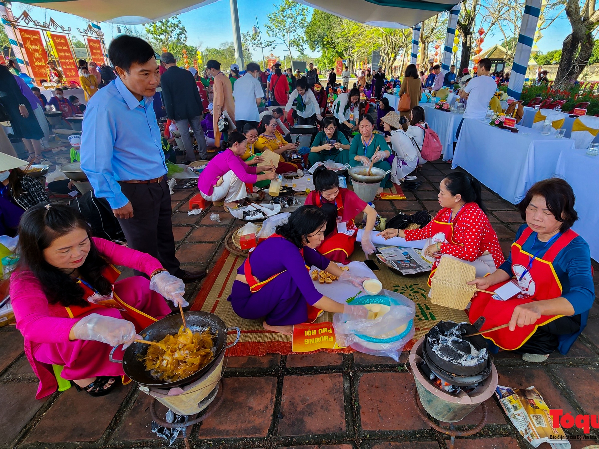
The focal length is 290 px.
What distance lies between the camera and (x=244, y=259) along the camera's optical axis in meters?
3.08

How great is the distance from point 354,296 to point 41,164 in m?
5.01

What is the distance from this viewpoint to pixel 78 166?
4.01 meters

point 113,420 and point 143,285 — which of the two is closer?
point 113,420

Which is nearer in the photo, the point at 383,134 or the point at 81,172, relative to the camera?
the point at 81,172

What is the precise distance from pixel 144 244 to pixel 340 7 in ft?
21.9

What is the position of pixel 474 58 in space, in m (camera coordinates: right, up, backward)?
(14.18, 13.50, -23.44)

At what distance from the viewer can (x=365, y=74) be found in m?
17.6

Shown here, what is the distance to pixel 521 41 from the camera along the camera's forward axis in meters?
6.34

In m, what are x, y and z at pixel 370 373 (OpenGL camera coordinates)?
(0.46, -0.96, -1.87)

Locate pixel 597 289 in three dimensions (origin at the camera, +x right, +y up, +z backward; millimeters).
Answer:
(2608, -567, -2509)

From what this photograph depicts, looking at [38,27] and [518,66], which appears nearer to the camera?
[518,66]

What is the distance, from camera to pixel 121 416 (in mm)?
1703

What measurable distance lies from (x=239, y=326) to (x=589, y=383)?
2305mm

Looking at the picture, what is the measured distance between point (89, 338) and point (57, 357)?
0.53 m

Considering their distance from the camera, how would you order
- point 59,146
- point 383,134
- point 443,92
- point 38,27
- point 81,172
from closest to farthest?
point 81,172 → point 383,134 → point 59,146 → point 443,92 → point 38,27

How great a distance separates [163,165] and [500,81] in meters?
18.0

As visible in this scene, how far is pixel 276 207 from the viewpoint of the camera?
3964 mm

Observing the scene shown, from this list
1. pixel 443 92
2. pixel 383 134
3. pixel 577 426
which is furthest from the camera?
pixel 443 92

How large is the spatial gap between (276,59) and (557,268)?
1257 inches

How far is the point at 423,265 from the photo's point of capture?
2784 mm

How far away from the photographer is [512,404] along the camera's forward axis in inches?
63.0

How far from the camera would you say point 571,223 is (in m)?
1.74
